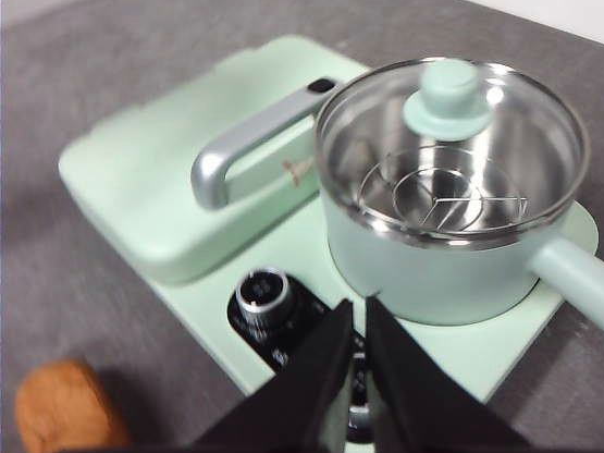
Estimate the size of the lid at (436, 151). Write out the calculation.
Real size ≈ 15.3 cm
Endpoints: (317, 144), (587, 160)
Apparent size = √((587 - 317)² + (160 - 144)²) = 270 px
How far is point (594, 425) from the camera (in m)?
0.315
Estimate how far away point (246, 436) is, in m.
0.069
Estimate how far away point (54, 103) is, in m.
0.586
